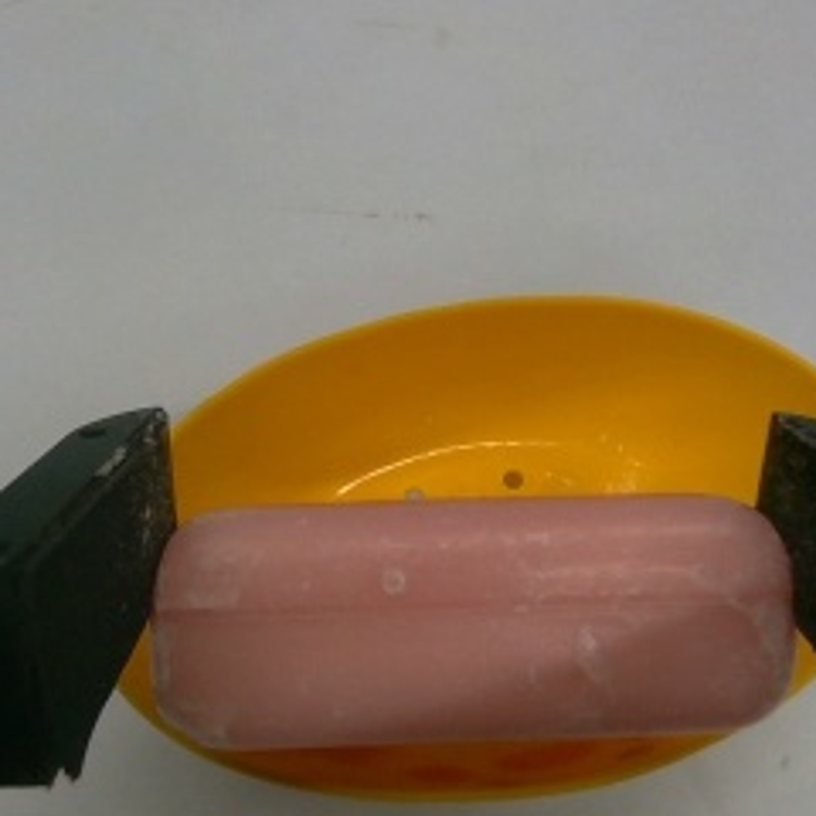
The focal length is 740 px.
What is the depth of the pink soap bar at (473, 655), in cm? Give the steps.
True size ≈ 2.4 cm
Edge pixels: (468, 499), (477, 741)
Size in pixels = √((477 − 468)² + (741 − 499)²) = 242 px
Depth = focal length × true size ÷ size in pixels = 740 × 2.4 ÷ 242 = 7.3 cm
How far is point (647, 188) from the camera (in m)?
0.211
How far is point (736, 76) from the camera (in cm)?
23.1
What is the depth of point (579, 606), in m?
0.073
